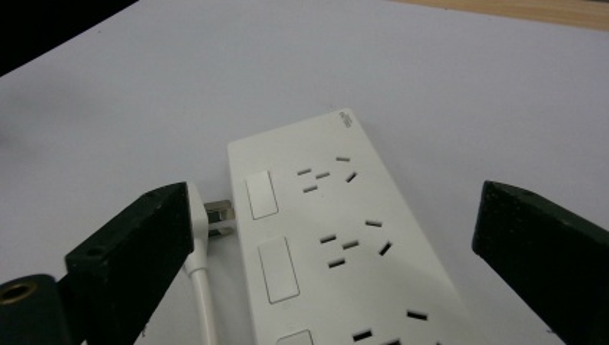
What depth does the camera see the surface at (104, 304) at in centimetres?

6.0 centimetres

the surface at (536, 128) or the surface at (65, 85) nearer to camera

the surface at (536, 128)

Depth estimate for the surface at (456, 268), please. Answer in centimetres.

15.5 centimetres

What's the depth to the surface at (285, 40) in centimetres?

31.6 centimetres

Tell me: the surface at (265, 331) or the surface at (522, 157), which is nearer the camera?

the surface at (265, 331)

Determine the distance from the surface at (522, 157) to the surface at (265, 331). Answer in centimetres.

17.8 centimetres

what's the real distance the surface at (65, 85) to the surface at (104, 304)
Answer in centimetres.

35.9 centimetres

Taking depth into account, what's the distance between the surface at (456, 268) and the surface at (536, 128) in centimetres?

11.7 centimetres

